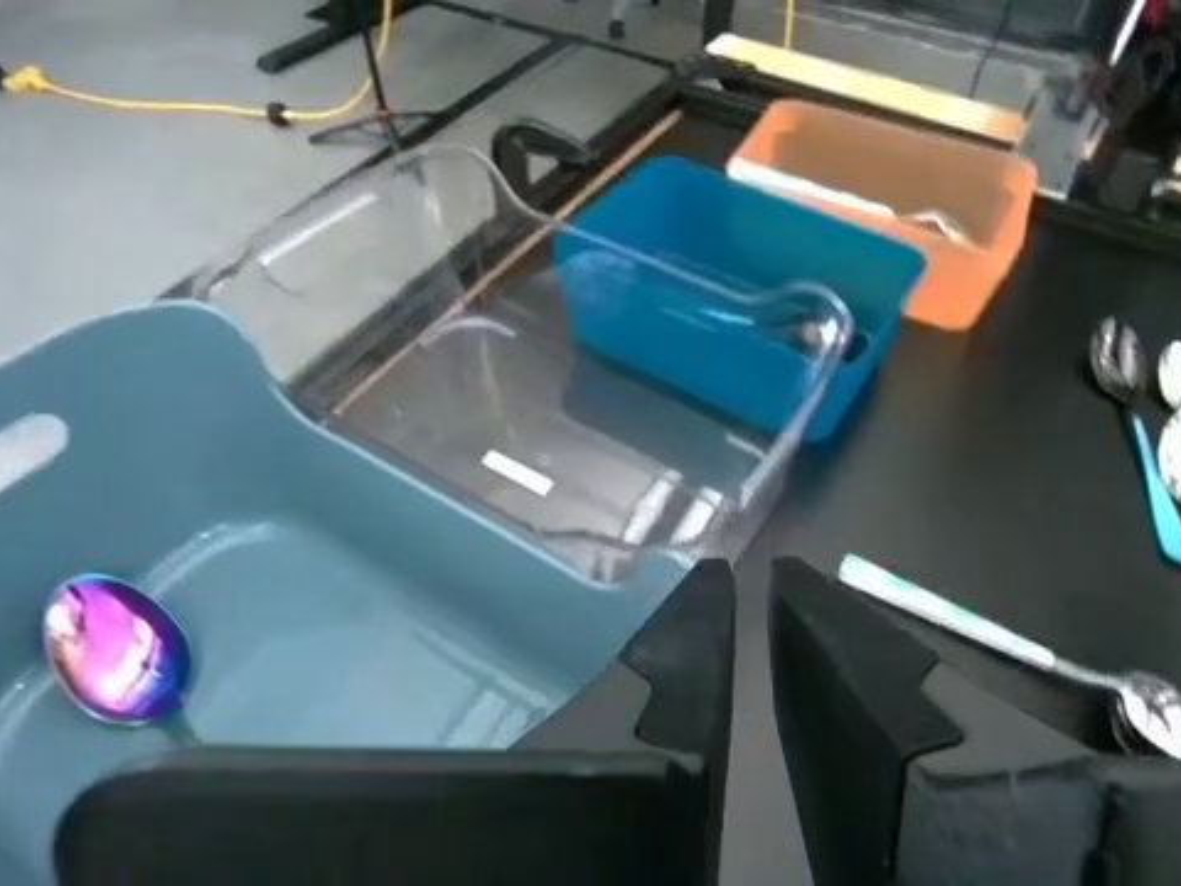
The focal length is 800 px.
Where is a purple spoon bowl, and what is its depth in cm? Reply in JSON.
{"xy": [114, 646], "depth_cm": 30.1}
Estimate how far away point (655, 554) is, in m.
0.255
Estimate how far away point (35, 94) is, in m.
2.269
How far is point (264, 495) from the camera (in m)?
0.366
